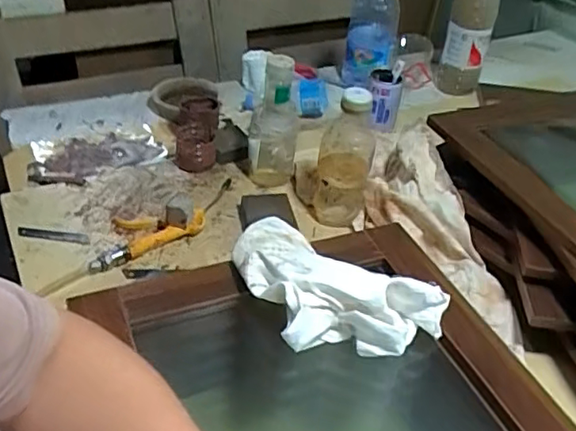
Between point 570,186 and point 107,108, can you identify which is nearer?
point 570,186

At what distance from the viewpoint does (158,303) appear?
531 millimetres

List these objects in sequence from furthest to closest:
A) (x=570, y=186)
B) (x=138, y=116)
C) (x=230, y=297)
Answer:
(x=138, y=116) → (x=570, y=186) → (x=230, y=297)

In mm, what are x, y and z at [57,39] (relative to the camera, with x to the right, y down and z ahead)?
(-515, -394, 1311)

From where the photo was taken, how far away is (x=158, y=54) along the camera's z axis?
154.8cm

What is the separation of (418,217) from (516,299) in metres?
0.160

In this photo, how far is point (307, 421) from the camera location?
589mm

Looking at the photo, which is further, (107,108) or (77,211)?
(107,108)

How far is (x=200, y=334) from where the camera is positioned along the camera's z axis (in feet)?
1.859

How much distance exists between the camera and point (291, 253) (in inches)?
21.05

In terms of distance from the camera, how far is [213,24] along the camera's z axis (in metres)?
1.537

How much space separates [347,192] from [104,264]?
0.338 metres

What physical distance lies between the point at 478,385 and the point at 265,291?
197 mm

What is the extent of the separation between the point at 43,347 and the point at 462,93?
104.4cm

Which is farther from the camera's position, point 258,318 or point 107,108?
point 107,108

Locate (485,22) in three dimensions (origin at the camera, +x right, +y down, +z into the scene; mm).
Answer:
(359, -351, 1069)

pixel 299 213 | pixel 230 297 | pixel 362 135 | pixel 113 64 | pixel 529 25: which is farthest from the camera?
pixel 113 64

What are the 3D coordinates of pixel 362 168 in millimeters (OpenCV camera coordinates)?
(104, -66, 825)

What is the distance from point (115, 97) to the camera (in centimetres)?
115.5

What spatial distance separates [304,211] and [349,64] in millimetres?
464

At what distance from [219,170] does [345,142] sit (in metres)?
0.249

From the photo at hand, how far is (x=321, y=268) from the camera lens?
515 mm

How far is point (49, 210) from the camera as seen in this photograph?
0.856 metres
